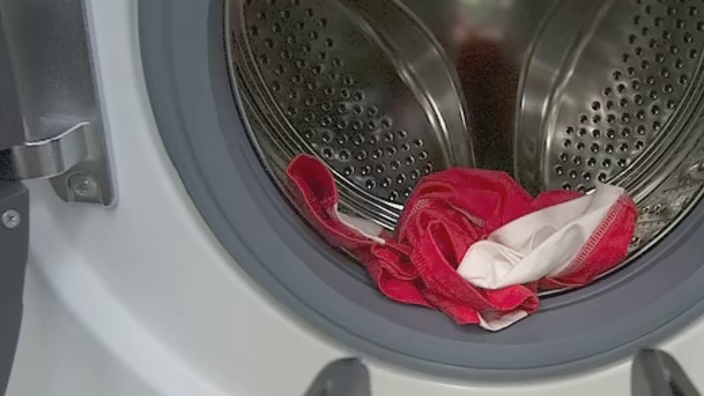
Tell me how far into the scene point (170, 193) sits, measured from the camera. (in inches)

Approximately 13 in

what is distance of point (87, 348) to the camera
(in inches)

Approximately 14 in

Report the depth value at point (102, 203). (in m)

Approximately 0.34 m

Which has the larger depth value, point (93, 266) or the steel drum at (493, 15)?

The steel drum at (493, 15)

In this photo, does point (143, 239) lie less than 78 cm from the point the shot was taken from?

Yes

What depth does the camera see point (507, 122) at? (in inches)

Approximately 24 in

